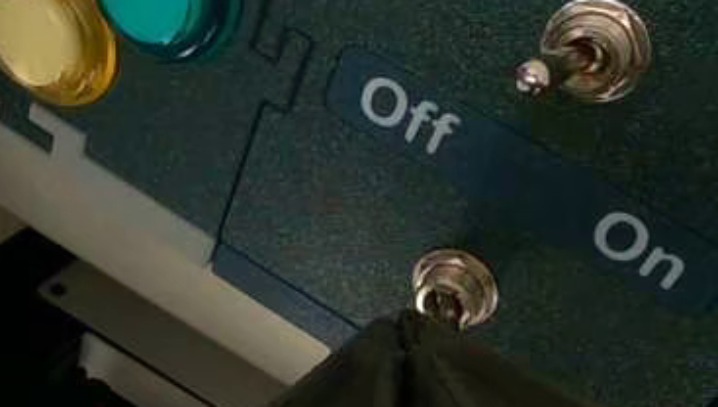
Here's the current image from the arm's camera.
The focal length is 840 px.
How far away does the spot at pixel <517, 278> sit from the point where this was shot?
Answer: roughly 15.6 cm
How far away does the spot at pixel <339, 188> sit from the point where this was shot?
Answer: roughly 16.4 cm
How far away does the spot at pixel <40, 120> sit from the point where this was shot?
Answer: roughly 19.1 cm
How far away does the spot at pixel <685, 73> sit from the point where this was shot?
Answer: roughly 12.8 cm
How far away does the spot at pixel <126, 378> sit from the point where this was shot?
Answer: roughly 47.4 cm
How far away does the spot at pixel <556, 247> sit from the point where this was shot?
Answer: roughly 15.0 cm
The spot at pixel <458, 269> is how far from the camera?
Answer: roughly 15.9 cm
